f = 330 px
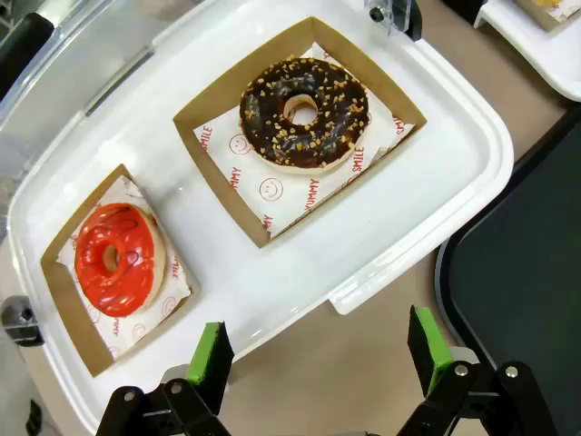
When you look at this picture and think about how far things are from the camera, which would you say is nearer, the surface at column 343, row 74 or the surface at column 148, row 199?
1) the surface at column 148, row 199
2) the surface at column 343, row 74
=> 2
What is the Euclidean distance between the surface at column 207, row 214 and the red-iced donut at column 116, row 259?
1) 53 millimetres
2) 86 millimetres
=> 2
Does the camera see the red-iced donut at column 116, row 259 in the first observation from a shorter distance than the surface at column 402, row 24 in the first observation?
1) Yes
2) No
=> 2
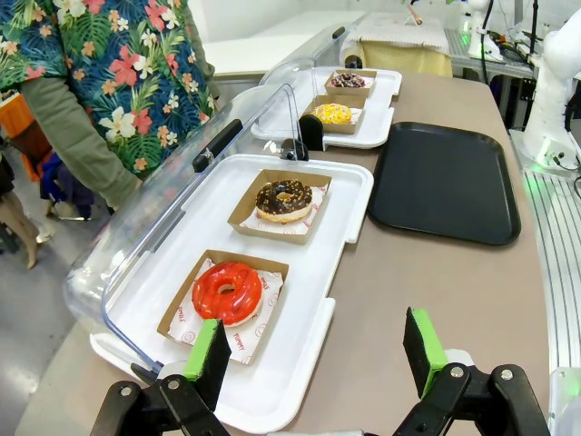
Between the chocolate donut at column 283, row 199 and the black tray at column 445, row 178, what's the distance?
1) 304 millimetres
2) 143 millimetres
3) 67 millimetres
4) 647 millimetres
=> 1
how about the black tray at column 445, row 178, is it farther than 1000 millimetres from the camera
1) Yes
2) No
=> 2
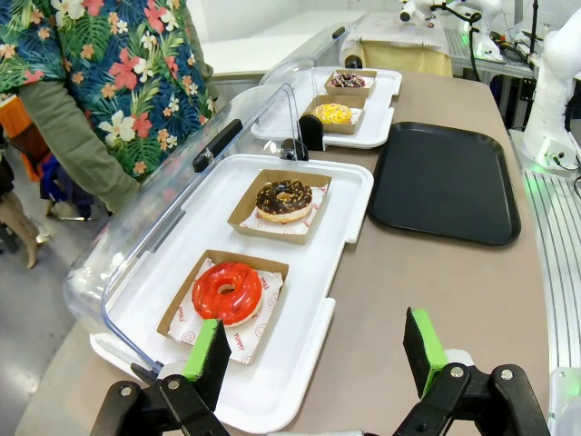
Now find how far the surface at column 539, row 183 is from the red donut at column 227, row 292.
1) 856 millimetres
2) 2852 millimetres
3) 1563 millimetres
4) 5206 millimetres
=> 1
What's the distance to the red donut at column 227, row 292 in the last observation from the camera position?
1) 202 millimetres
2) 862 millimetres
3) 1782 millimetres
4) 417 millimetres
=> 4
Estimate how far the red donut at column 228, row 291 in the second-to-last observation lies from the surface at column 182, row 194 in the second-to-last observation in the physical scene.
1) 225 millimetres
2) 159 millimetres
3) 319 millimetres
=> 2
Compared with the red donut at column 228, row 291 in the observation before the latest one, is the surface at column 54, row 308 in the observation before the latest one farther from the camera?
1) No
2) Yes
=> 2
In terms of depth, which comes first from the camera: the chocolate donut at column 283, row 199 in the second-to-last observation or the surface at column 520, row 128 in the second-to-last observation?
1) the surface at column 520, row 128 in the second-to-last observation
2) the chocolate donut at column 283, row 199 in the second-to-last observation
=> 2
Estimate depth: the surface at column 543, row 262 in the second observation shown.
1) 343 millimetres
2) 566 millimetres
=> 2
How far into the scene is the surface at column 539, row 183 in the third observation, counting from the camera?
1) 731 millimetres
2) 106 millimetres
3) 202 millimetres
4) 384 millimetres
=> 1
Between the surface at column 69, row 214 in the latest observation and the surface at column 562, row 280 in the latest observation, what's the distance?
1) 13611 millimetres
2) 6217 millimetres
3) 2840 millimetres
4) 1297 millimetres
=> 3
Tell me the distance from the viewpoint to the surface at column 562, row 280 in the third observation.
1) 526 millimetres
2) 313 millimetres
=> 1
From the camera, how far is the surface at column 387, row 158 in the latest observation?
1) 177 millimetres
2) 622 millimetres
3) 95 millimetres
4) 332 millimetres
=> 2
